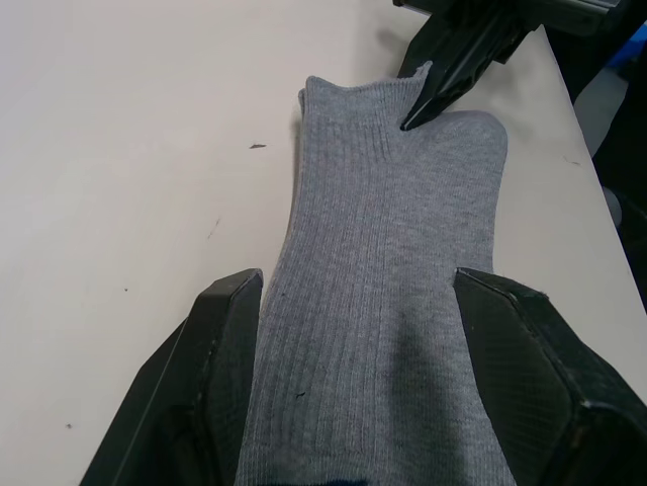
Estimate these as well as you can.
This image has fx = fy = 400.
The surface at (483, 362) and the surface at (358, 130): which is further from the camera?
the surface at (358, 130)

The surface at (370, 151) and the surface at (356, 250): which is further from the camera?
the surface at (370, 151)

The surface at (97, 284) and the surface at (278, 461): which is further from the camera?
the surface at (97, 284)

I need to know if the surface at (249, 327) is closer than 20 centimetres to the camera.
yes

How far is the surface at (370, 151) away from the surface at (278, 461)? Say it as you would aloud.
thirteen centimetres

